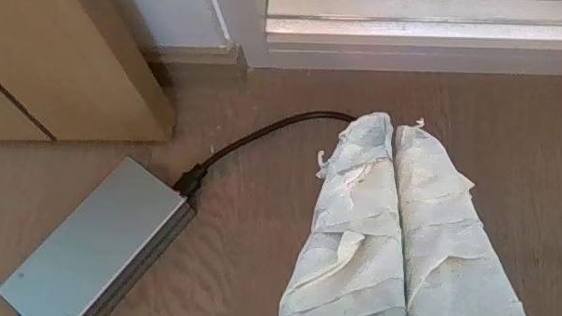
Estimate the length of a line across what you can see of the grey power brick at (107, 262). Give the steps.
Real span ≈ 10.9 cm
Edge pixels: (63, 221), (132, 285)
Span in pixels = √((132 - 63)² + (285 - 221)²) = 94 px
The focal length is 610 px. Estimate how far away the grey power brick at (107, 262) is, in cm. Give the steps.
Distance from the camera = focal length × real span / span in pixels = 610 × 10.9 / 94 = 70.7 cm
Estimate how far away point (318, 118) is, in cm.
81.6
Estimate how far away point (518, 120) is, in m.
0.804
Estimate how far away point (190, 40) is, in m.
0.766
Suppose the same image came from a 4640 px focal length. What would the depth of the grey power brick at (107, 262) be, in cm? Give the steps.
Distance from the camera = focal length × real span / span in pixels = 4640 × 10.9 / 94 = 538.0 cm
